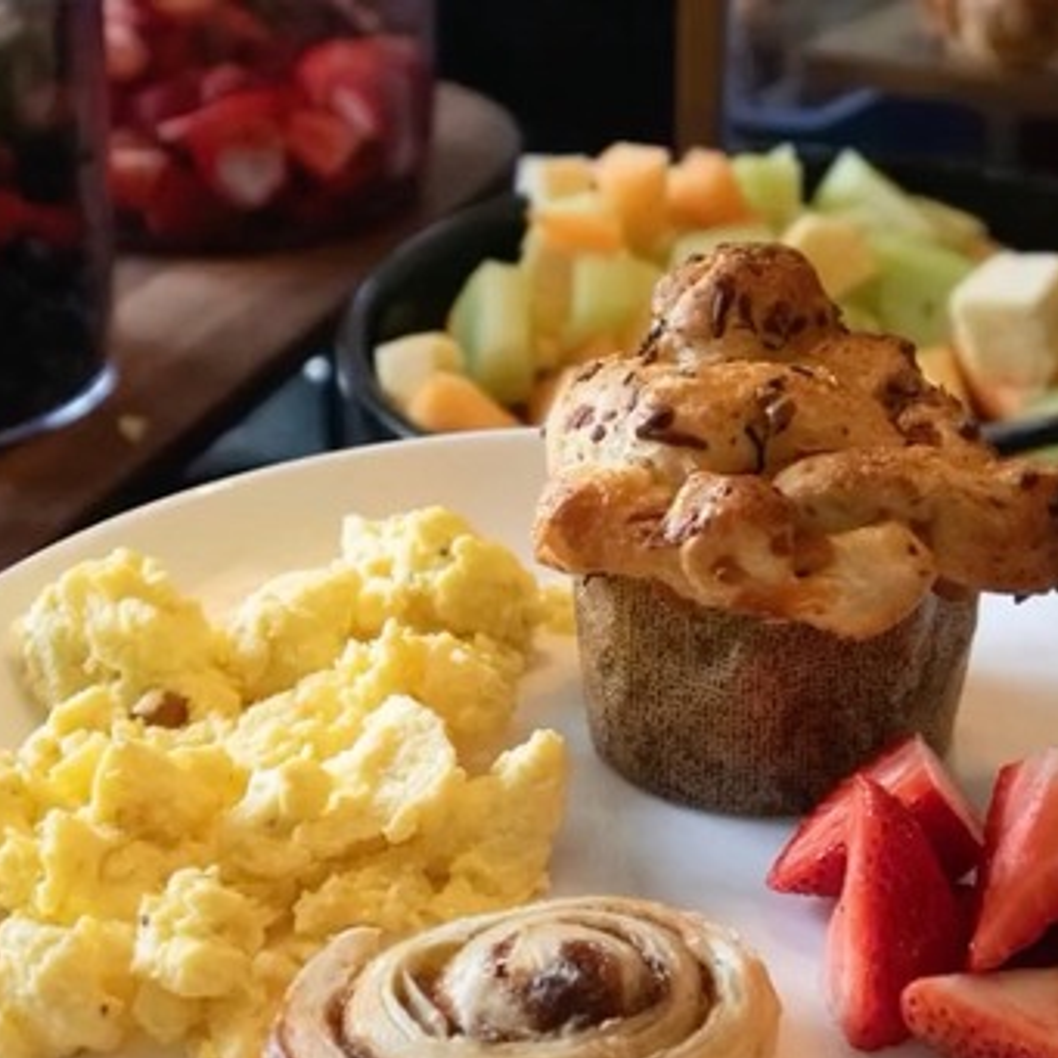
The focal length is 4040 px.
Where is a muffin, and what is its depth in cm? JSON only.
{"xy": [777, 538], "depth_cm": 74.3}
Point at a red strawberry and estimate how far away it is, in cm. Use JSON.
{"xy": [888, 923], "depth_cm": 74.2}
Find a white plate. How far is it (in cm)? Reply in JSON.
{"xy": [609, 842], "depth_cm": 76.9}
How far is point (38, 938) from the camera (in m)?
0.759
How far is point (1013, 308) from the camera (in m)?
0.755
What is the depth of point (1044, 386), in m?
0.750
